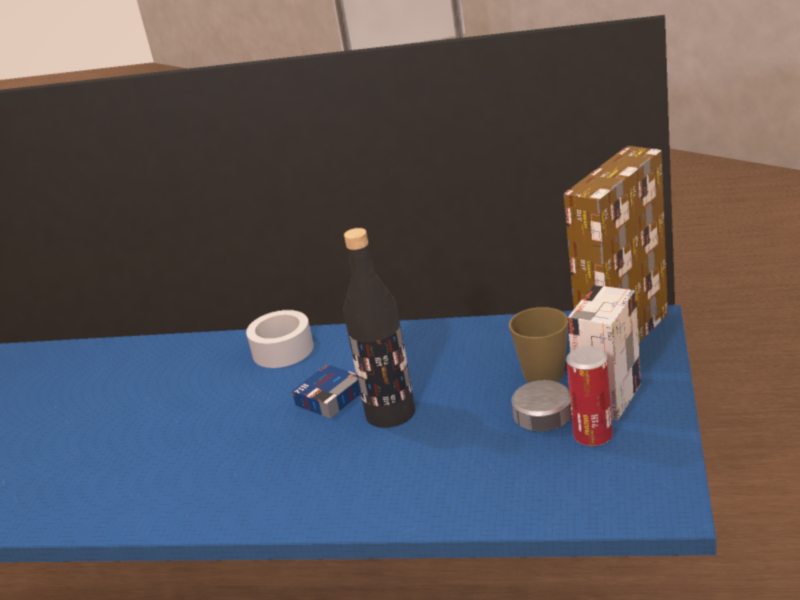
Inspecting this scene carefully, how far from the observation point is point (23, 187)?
2207 mm

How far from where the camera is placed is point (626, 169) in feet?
4.986

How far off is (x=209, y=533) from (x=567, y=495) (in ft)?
1.558

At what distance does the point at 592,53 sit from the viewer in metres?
1.888

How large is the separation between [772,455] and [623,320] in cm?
115.0

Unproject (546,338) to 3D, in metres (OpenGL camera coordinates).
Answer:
(0.211, -0.056, -1.525)

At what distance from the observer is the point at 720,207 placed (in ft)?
11.517

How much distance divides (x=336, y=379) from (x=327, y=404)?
6.2 cm

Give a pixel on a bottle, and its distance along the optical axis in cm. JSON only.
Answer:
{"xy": [376, 340], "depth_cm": 147.6}

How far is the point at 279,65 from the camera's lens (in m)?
1.987

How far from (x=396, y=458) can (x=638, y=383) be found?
0.369 metres

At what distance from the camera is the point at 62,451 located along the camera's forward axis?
1.629m

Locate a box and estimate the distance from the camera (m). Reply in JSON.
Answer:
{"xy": [621, 232], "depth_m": 1.519}

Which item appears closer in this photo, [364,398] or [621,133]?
[364,398]

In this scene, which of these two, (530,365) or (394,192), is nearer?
(530,365)

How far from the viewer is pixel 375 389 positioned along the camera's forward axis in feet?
4.977

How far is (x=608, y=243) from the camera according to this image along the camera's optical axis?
1496 mm

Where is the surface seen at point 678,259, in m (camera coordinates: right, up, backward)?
(0.857, 0.125, -3.251)

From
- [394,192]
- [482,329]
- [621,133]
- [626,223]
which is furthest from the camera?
[394,192]
